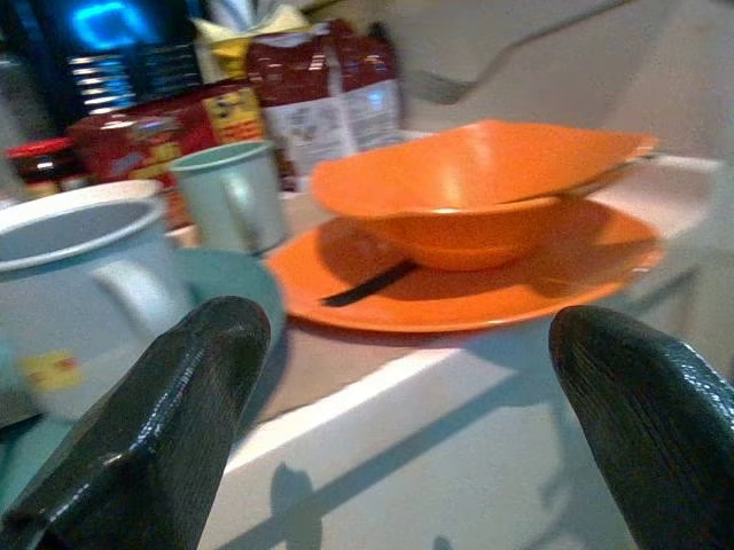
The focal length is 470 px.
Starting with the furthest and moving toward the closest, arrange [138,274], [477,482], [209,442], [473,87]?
[473,87], [477,482], [138,274], [209,442]

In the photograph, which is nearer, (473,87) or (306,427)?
(306,427)

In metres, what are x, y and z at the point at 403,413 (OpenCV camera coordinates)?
(0.014, 0.063, 0.213)

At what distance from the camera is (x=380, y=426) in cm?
20.8

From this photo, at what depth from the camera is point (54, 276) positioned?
172 mm

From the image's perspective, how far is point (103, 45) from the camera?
0.566 m

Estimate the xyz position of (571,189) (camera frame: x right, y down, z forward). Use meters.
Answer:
(0.088, -0.038, 0.206)

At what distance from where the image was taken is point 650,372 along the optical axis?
0.229 feet

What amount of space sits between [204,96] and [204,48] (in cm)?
14.3

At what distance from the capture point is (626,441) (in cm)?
7.5

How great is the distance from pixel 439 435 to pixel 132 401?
0.713ft

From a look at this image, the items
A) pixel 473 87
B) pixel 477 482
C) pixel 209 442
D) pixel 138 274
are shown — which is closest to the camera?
pixel 209 442

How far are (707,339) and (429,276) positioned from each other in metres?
0.254

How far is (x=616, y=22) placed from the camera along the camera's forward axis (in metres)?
0.315

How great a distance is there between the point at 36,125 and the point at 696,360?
614mm

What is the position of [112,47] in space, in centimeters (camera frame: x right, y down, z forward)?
(-32.1, -28.2, 57.1)

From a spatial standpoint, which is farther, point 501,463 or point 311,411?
point 501,463

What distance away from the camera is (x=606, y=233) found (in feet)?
0.900

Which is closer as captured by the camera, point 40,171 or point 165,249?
point 165,249

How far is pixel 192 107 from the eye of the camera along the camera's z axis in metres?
0.458

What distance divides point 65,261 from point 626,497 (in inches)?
7.37

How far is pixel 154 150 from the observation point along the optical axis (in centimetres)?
44.9

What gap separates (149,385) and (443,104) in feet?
1.605
